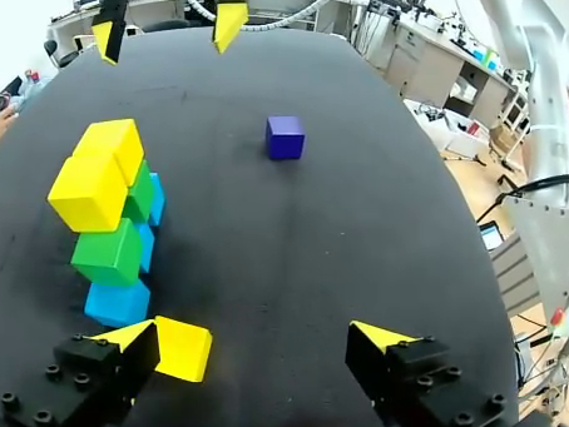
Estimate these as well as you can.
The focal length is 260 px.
### What's the distance from my viewpoint to the yellow cube near column 87, row 194 (cm)? Return JSON.
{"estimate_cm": 10.2}

### Give me the width of the purple cube near column 285, row 129, please. I need it in cm. Return JSON.
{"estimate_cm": 3.5}

### Could you work out the distance between the yellow cube near column 87, row 194 and the purple cube near column 285, row 129 (cm)? Return JSON.
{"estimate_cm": 17.7}

### please estimate depth for the purple cube near column 285, row 129
I need it in cm. Return JSON.
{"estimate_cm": 22.5}

